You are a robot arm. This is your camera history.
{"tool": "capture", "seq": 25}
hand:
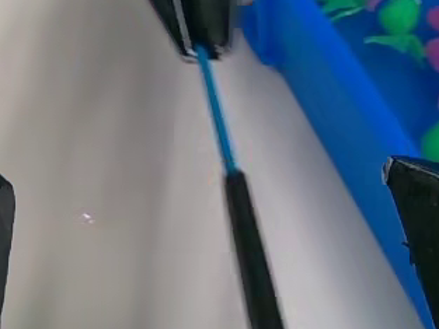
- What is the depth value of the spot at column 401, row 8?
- 26.4 cm.
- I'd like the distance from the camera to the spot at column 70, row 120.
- 28.7 cm.
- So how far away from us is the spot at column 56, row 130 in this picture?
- 28.5 cm.
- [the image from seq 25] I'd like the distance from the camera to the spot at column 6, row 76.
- 30.3 cm.
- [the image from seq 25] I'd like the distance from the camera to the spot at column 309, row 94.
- 24.7 cm.
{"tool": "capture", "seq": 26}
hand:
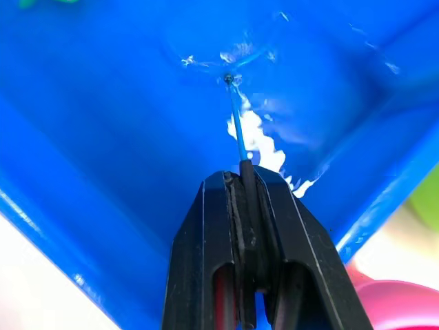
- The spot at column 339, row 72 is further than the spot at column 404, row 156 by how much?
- 6.4 cm.
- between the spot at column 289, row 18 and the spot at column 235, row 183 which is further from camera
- The spot at column 289, row 18.
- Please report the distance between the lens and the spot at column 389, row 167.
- 10.5 cm.
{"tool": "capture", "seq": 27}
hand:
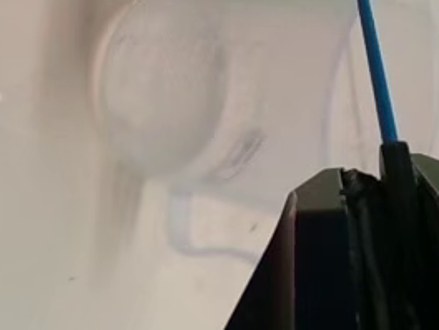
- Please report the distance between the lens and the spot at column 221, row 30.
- 23.2 cm.
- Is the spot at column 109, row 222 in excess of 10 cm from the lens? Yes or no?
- Yes.
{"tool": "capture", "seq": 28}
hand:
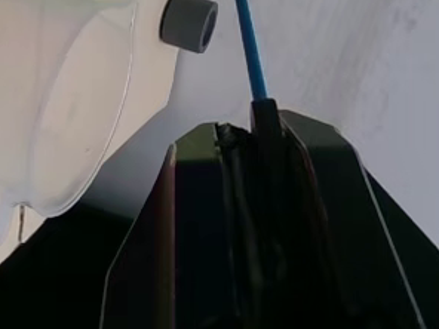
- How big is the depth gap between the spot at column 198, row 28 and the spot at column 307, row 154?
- 62.2 cm.
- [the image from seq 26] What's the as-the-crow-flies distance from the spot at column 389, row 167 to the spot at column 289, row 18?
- 11.1 cm.
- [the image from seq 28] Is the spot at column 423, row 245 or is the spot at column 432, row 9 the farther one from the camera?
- The spot at column 432, row 9.
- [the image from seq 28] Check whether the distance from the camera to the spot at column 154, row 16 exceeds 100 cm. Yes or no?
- No.
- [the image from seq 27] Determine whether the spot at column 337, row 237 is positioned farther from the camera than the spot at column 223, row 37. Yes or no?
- No.
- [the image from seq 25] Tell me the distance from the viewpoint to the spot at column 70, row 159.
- 27.6 cm.
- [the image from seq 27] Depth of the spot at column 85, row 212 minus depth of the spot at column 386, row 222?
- 19.2 cm.
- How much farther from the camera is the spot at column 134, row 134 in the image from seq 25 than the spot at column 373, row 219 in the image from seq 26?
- 18.3 cm.
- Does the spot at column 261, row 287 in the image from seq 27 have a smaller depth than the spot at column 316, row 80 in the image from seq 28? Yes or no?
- Yes.
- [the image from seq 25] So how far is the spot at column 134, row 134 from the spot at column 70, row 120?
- 3.8 cm.
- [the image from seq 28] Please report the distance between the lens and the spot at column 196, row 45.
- 70.5 cm.
